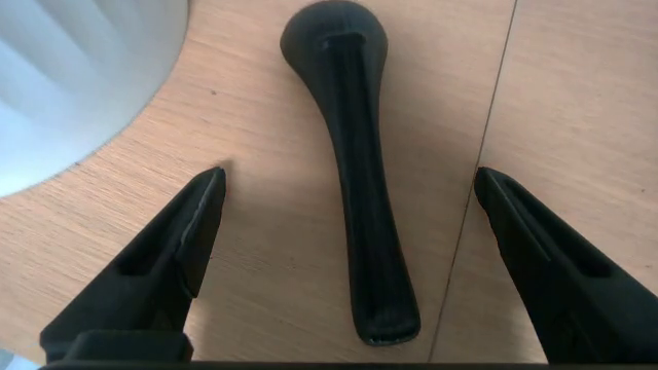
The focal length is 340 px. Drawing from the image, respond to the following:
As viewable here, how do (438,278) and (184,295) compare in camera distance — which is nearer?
(184,295)

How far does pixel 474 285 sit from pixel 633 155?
0.291ft

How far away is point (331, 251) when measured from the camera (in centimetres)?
13.3

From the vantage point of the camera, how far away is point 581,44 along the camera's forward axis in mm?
151

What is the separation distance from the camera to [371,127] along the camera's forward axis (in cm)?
13.2

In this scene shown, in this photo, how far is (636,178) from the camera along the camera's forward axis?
13.7 centimetres

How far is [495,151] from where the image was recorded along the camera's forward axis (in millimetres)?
142

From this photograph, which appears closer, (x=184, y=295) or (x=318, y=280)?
(x=184, y=295)

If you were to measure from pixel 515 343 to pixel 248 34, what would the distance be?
17.1cm

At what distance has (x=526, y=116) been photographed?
0.145 m

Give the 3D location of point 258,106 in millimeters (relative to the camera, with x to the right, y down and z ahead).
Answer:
(-30, -34, 147)

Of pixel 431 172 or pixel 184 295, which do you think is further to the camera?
pixel 431 172

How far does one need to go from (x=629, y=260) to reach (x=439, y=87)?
0.102 m

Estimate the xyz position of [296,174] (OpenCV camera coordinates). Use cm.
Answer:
(-1.2, -0.4, 14.0)

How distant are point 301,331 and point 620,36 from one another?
7.51 inches

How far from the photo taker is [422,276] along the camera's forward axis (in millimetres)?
130

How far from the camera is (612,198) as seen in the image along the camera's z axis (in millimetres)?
136

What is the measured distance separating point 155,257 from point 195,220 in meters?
0.015

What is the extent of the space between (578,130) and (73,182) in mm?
217

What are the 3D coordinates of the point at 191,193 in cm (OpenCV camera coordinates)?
(-4.3, 0.3, 10.7)

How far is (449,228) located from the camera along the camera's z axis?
134mm
